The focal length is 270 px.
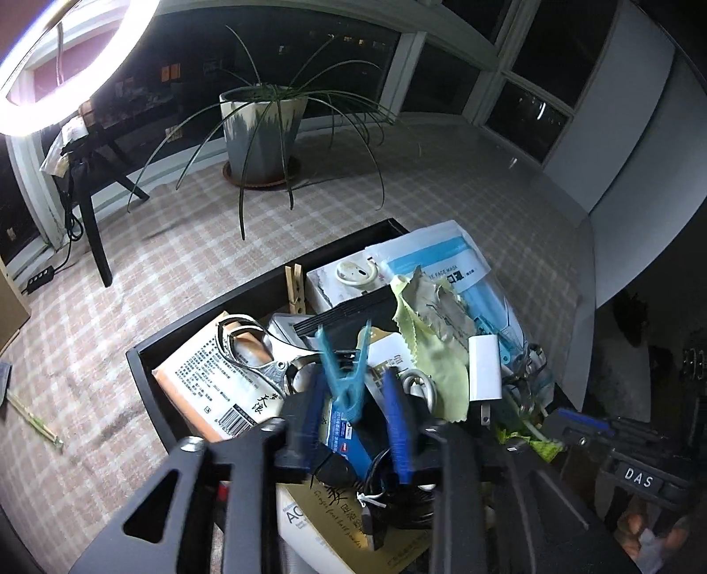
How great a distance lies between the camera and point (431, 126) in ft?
2.890

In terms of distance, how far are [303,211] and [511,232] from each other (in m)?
0.486

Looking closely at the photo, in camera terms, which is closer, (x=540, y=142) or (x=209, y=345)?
(x=209, y=345)

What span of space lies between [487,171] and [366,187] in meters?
0.523

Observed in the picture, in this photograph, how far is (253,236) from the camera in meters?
0.387

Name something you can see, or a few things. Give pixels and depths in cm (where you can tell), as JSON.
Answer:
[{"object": "bright ring light", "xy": [58, 58]}, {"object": "checked tablecloth", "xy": [185, 247], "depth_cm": 34.9}, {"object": "yellow-green cloth", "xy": [435, 345]}, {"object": "face-mask pack", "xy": [446, 261]}, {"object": "thin stick", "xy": [35, 419]}, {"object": "white charger", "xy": [484, 371]}]

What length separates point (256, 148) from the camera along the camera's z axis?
14.39 inches

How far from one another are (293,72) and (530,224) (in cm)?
74.2

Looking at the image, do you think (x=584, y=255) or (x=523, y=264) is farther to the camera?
(x=584, y=255)

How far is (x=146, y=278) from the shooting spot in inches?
12.08

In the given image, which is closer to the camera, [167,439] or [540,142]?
[167,439]

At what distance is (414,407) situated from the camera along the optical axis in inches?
3.46

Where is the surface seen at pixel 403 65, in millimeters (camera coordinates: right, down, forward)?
(166, -763, 641)

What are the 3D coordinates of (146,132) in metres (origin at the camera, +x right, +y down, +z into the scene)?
(-0.386, -0.308, 0.327)

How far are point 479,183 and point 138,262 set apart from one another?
0.823m

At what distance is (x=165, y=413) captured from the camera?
0.175 m

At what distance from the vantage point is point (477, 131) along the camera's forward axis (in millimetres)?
1067

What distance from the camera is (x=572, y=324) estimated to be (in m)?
0.451
